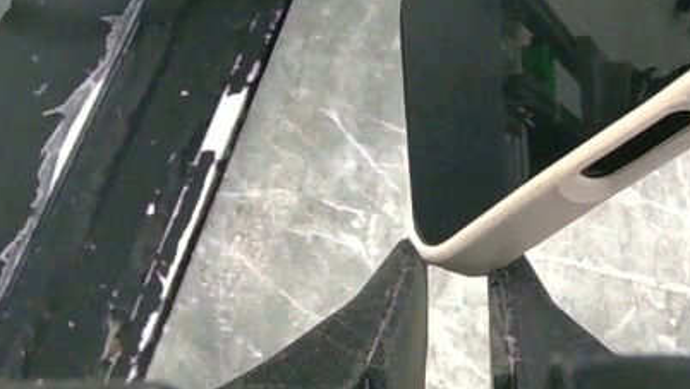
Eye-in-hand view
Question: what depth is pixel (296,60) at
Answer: 13.7 in

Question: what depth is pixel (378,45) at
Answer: 13.6 in

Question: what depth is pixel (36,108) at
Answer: 13.8 in

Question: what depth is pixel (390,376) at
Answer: 3.4 in

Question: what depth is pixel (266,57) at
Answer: 13.8 in

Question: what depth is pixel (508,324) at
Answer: 3.8 in

